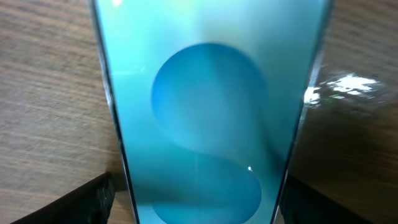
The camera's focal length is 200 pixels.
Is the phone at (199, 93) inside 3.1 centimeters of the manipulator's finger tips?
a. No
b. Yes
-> a
